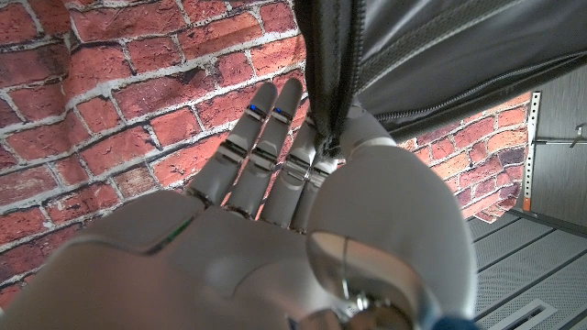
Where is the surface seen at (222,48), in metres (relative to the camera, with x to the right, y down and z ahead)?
(-0.168, -0.258, 0.458)

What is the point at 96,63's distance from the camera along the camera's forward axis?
0.383 metres

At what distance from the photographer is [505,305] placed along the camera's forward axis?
3.807 feet

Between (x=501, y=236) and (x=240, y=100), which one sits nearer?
(x=240, y=100)

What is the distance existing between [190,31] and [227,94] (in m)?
0.137

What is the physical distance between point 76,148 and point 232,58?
389mm

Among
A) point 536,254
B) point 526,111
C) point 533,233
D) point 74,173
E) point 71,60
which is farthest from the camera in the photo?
point 533,233

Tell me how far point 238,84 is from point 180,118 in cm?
14.9

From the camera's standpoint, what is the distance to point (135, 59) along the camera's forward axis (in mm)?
409

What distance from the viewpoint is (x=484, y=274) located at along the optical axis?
53.28 inches

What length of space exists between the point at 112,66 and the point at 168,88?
0.095 meters

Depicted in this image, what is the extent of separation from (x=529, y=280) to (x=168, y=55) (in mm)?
2075

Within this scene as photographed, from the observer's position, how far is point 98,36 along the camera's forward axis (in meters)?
0.385

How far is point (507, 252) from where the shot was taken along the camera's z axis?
1.465 m

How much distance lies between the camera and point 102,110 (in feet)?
1.352

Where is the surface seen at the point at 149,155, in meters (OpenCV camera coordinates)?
(-0.314, -0.033, 0.431)

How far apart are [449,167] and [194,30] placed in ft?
2.795

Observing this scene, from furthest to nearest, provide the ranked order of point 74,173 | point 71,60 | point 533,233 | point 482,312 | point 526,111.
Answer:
1. point 533,233
2. point 482,312
3. point 526,111
4. point 74,173
5. point 71,60

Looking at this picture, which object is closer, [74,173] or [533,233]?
[74,173]

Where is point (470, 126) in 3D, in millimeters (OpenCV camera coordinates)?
(617, -149, 724)

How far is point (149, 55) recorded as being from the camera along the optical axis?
1.374 feet

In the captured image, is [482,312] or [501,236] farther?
[501,236]

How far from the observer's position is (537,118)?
4.890 feet
